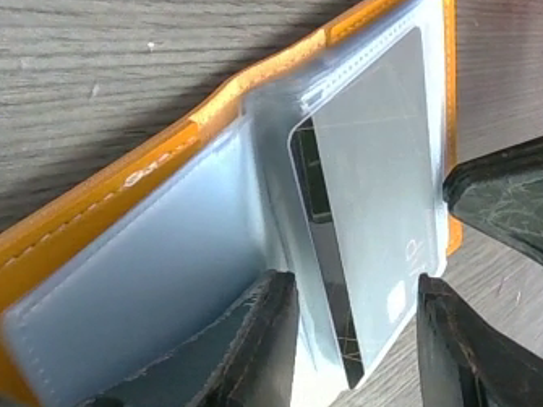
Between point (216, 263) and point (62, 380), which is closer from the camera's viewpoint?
point (62, 380)

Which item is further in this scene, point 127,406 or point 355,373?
point 355,373

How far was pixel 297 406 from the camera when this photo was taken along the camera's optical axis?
0.16 m

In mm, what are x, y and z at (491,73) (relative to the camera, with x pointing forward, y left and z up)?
(233, -84, 50)

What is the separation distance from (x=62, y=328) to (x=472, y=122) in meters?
0.17

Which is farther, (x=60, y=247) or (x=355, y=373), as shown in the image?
(x=355, y=373)

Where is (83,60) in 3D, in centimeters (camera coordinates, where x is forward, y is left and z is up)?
(10.8, 3.0, 2.3)

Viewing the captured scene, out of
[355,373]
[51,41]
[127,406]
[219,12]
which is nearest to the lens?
[127,406]

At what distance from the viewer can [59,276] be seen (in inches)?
4.22

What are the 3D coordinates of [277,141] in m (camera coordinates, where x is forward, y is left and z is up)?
(0.135, -0.002, 0.013)

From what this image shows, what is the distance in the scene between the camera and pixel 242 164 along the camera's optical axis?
134mm

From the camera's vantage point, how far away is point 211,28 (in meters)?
0.13

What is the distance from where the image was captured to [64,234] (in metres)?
0.11

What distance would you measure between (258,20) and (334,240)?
5.3 centimetres

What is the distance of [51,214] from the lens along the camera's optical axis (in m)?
0.11

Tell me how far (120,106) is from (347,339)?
8.8cm

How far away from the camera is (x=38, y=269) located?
0.349 feet

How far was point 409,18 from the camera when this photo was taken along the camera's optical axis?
0.16 m

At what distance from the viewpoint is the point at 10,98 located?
0.329 ft

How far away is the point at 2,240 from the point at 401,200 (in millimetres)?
104

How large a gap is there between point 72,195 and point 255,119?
0.04 metres

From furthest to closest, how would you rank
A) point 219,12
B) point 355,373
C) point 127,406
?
point 355,373
point 219,12
point 127,406

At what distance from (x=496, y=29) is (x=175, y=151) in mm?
158
